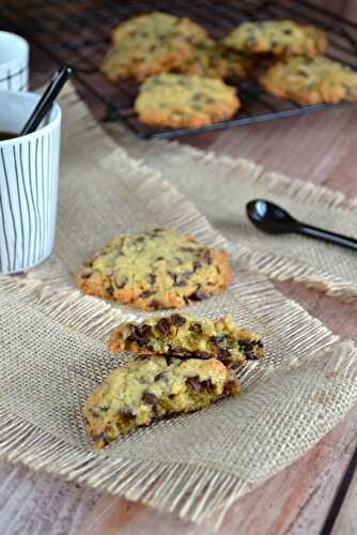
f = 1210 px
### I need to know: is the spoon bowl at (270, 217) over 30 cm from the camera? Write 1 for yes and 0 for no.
1

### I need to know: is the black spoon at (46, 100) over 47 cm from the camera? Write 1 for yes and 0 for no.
1

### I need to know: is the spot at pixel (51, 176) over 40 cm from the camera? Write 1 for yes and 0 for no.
1

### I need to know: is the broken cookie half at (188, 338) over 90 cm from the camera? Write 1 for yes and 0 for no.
0

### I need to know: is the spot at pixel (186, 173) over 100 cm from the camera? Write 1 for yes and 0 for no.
0

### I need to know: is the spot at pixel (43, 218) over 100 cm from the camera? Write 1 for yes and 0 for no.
0

